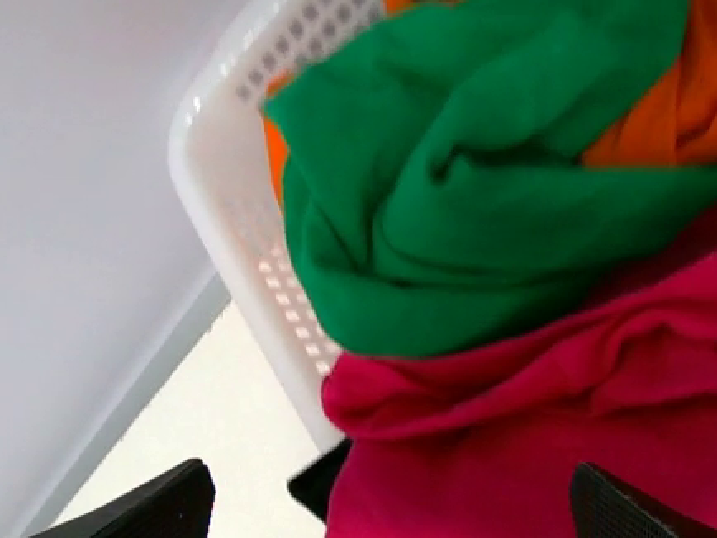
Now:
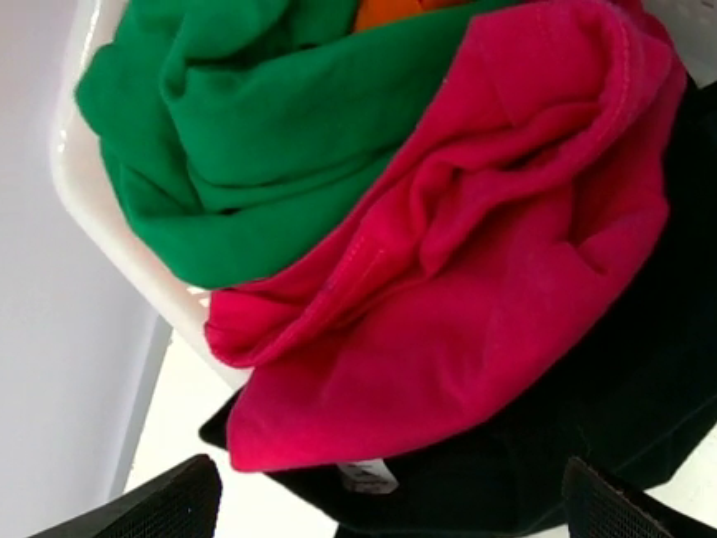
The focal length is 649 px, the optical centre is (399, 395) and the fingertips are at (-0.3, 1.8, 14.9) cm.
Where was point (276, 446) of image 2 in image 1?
out of view
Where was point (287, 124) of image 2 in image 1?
[523, 233]
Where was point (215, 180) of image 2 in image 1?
[404, 251]
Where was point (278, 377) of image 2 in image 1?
[391, 458]
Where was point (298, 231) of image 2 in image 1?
[466, 325]
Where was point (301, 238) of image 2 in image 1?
[467, 332]
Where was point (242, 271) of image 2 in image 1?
[395, 345]
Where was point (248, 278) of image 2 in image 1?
[398, 353]
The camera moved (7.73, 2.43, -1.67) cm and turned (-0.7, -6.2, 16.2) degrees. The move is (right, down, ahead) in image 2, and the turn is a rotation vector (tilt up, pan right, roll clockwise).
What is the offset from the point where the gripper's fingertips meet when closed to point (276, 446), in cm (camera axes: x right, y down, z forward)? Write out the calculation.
In image 1: out of view, so can't triangulate
Depth by eye ≈ 22.2 cm
Right of the camera = (x - centre x) · depth / focal length = (276 - 399) · 22.2 / 649 = -4.2 cm
Down from the camera = (y - centre y) · depth / focal length = (446 - 395) · 22.2 / 649 = 1.7 cm
Offset = (right, down, depth) - fingertips = (-4.2, 1.7, 22.2) - (-0.3, 1.8, 14.9) = (-3.9, -0.1, 7.3) cm
If I closed now, would that point be between the fingertips? no
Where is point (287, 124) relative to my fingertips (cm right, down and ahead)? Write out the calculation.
In image 1: (523, 233)
Lens distortion: small
Corrected for the turn = (523, 233) rotated by (0.7, 6.2, -16.2) degrees = (544, 182)
Shift in x = 544 - 287 = 257 px
Pixels from centre = 544 - 399 = 145 px
Depth = (focal length · move right - pixels from centre · move ahead) / shift = (649 · 7.73 - 145 · (-1.67)) / 257 = (5016.77 - (-242.15)) / 257 = 5258.92 / 257 = 20.5 cm
Right of the camera = (x - centre x) · depth / focal length = (287 - 399) · 20.5 / 649 = -3.5 cm
Down from the camera = (y - centre y) · depth / focal length = (124 - 395) · 20.5 / 649 = -8.6 cm
Offset = (right, down, depth) - fingertips = (-3.5, -8.6, 20.5) - (-0.3, 1.8, 14.9) = (-3.2, -10.4, 5.6) cm
If I closed now, would that point be between the fingertips? no
